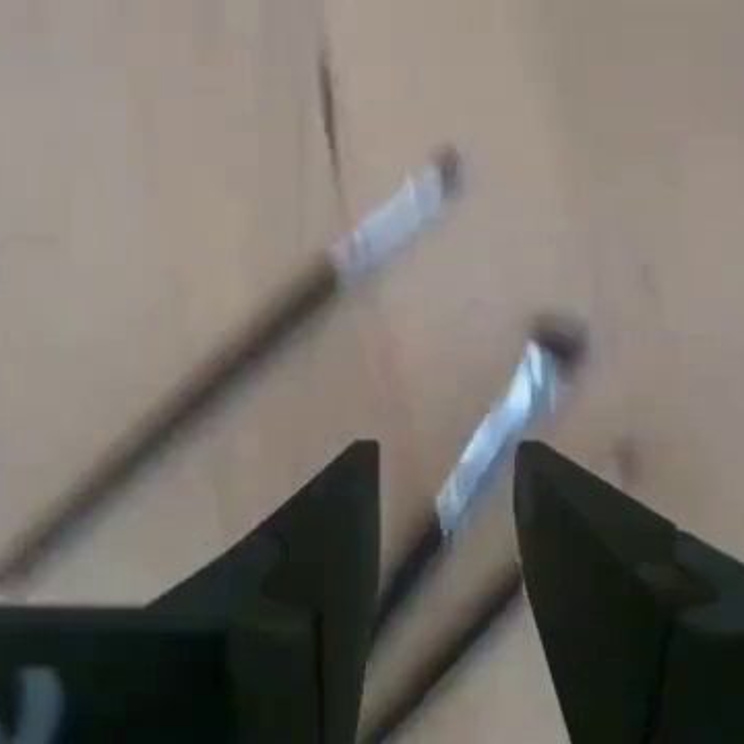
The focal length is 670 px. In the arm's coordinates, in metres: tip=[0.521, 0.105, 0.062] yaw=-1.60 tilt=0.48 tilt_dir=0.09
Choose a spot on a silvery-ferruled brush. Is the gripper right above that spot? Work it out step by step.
Silvery-ferruled brush: pixel (393, 226)
Where the gripper would land: (447, 478)
Gap right in the image ~ -0.012 m
Gap up in the image ~ 0.056 m
Image right, in the arm's axes = (cos(yaw), sin(yaw)) = (cos(-1.60), sin(-1.60)) = (-0.029, -1.000)
Image up, in the arm's axes = (-sin(yaw), cos(yaw)) = (1.000, -0.029)
Move = gap right * image right + gap up * image up = -0.012 * (-0.029, -1.000) + 0.056 * (1.000, -0.029) = (0.056, 0.010) m
Goal = tip + move = (0.521, 0.105) + (0.056, 0.010) = (0.577, 0.115) m
Distance to move = sqrt(0.056**2 + 0.010**2) = 0.057 m
Lined up (within 0.02 m)? 0.057 >= 0.02, so no
